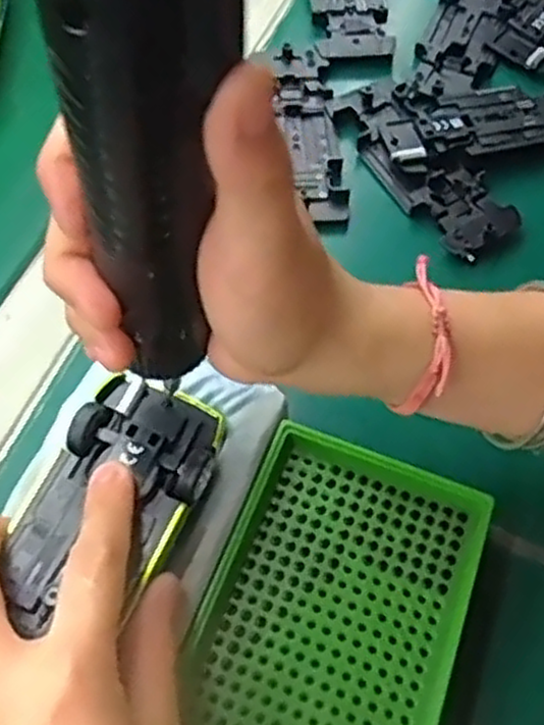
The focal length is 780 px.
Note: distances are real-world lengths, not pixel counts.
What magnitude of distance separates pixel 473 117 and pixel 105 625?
0.321 meters

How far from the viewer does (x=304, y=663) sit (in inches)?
11.51

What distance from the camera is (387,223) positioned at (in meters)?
0.413

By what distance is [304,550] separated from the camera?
311 millimetres

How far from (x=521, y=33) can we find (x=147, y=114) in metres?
0.369

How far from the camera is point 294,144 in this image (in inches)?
16.69

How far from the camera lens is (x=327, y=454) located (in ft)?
1.073

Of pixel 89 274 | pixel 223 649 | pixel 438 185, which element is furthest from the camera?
pixel 438 185

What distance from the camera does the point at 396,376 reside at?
24.9 centimetres

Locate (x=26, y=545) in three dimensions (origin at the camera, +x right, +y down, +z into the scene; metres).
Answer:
(-0.083, 0.062, 0.274)

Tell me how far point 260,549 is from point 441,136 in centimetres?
23.9

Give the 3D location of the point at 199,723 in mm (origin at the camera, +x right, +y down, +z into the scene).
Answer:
(-25, 125, 282)

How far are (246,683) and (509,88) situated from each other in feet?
1.123

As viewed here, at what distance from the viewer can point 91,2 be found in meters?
0.146

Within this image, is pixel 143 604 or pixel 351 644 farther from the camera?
pixel 351 644

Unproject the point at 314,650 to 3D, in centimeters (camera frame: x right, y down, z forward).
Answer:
(1.6, 10.5, 29.5)

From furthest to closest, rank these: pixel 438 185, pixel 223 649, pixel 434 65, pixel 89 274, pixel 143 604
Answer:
pixel 434 65 → pixel 438 185 → pixel 223 649 → pixel 143 604 → pixel 89 274

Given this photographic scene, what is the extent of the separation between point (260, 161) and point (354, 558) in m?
0.187

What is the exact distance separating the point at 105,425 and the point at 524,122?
281 mm

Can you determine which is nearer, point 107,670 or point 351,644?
point 107,670

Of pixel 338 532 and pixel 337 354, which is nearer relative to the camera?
pixel 337 354

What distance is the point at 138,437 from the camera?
0.957 feet

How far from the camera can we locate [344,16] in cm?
46.6
